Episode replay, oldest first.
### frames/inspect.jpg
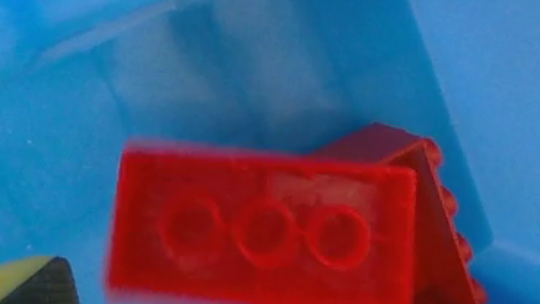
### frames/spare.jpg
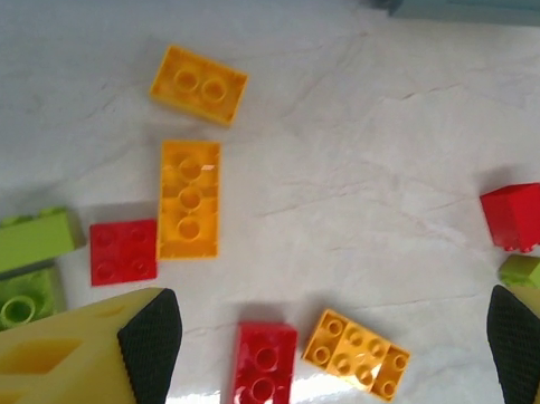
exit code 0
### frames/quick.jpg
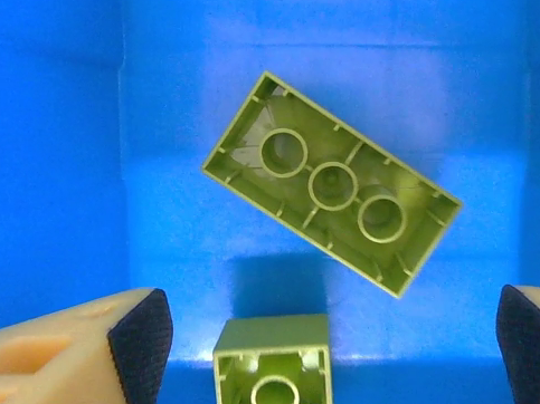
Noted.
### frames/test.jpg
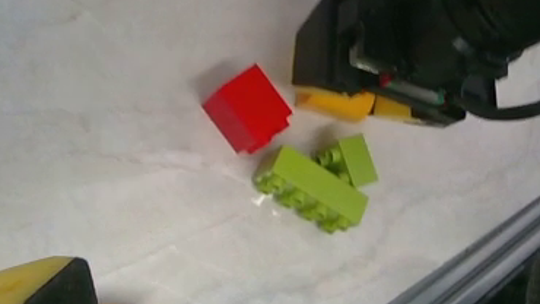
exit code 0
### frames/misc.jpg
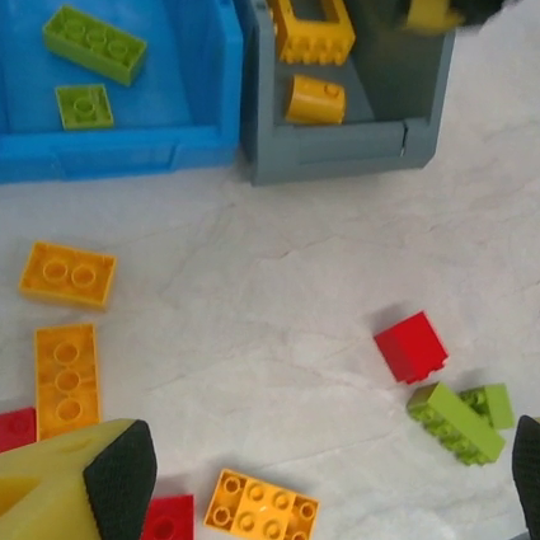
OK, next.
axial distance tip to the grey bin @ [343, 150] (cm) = 29.7
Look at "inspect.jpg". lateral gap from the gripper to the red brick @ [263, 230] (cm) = left by 1.0
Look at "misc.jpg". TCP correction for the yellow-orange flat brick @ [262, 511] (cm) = left by 3.9, then down by 18.6
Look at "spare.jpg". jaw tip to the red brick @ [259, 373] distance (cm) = 17.3
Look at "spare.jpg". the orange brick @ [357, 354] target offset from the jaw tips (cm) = right by 1.5, then down by 15.0, then forward by 10.8
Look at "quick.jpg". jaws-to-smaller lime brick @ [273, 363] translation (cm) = left by 1.7, then down by 3.6, then forward by 1.5
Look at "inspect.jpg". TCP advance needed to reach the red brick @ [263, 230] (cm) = 2.5
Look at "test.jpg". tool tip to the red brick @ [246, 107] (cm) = 24.3
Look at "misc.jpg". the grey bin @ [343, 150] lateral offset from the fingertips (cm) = right by 1.1
